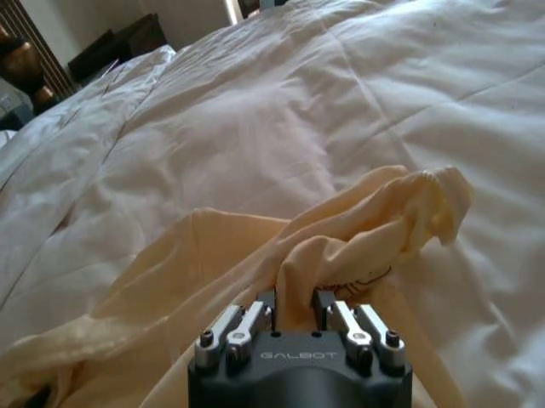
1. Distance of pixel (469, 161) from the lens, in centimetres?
Roughly 27.6 centimetres.
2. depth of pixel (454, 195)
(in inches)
Roughly 8.1 inches.
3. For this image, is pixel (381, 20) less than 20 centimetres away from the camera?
Nope.
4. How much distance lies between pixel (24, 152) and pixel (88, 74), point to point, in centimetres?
Roughly 163.0 centimetres.
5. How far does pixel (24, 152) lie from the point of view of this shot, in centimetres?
Roughly 74.4 centimetres.
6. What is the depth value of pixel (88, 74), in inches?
Roughly 81.0 inches.
